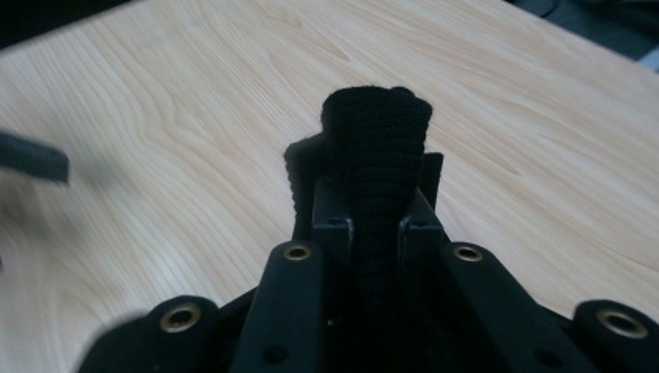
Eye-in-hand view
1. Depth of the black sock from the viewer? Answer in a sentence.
The black sock sits about 8.1 cm away.
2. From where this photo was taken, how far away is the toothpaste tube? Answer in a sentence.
This photo doesn't show any toothpaste tube.
